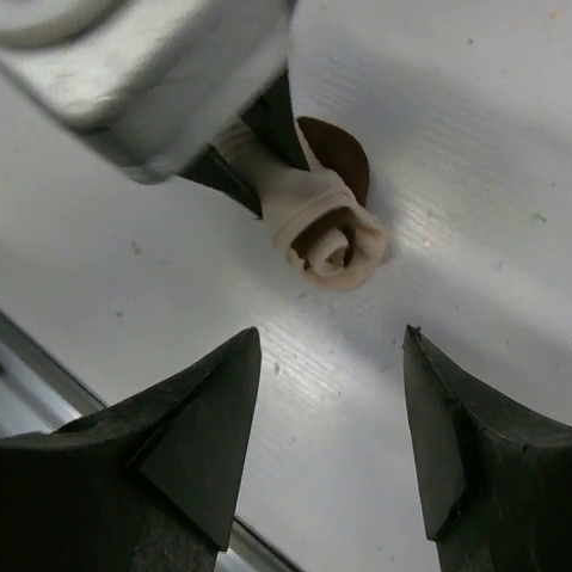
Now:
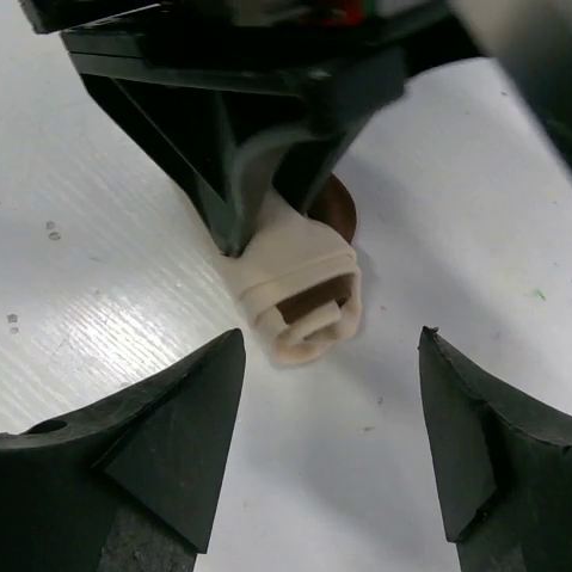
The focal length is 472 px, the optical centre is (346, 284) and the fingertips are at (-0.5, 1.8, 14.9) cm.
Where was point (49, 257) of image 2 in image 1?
[137, 267]
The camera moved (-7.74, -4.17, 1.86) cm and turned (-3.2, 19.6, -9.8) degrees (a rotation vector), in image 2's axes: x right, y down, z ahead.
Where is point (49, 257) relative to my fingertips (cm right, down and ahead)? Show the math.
Match in image 1: (137, 267)
Lens distortion: small
Corrected for the turn = (137, 267) rotated by (3.2, -19.6, 9.8) degrees = (-92, 171)
Parallax in x = -92 - 49 = -141 px
Pixels from centre = -92 - 346 = -438 px
Depth = (focal length * move right - pixels from centre * move ahead) / parallax = (472 * (-7.74) - (-438) * 1.86) / (-141) = (-3653.28 - (-814.68)) / (-141) = -2838.6 / (-141) = 20.1 cm
Right of the camera ~ -12.8 cm
Down from the camera ~ -1.2 cm
Offset = (right, down, depth) - fingertips = (-12.8, -1.2, 20.1) - (-0.5, 1.8, 14.9) = (-12.3, -3.0, 5.2) cm
If I closed now, would that point be between the fingertips? no
